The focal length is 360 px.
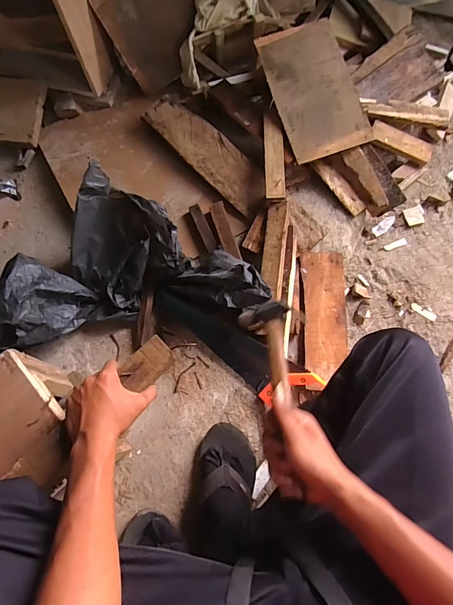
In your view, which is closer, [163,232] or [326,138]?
[163,232]

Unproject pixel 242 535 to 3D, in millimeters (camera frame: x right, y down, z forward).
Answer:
(25, 375, 574)

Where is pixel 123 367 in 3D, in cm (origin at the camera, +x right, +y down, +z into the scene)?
(-15.0, 9.5, 51.9)

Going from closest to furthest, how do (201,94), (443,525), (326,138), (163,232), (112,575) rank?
1. (112,575)
2. (443,525)
3. (163,232)
4. (326,138)
5. (201,94)

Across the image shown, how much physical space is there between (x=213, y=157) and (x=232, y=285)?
0.43 meters

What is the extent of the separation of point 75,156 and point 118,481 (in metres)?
0.79

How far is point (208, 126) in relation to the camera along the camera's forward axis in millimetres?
920

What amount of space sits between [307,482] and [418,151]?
87.1 cm

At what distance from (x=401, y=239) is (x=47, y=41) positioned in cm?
114.1

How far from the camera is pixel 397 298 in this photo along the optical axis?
84.3 centimetres

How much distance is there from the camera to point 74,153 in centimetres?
93.6

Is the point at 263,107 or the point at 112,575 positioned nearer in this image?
the point at 112,575

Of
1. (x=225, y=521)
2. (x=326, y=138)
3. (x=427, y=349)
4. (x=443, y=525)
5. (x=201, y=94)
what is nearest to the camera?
(x=443, y=525)

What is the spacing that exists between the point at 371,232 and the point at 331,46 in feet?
1.52

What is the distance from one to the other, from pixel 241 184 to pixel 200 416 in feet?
1.81

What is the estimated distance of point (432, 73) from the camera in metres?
0.95

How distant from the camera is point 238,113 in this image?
0.91 m

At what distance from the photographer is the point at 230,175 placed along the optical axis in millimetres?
887

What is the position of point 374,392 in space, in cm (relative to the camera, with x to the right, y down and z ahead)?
(20.8, 12.6, 49.9)

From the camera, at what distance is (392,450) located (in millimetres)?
465

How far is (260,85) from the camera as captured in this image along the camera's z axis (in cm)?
95.4

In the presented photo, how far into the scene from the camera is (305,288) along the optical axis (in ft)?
2.62

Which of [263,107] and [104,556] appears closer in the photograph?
[104,556]
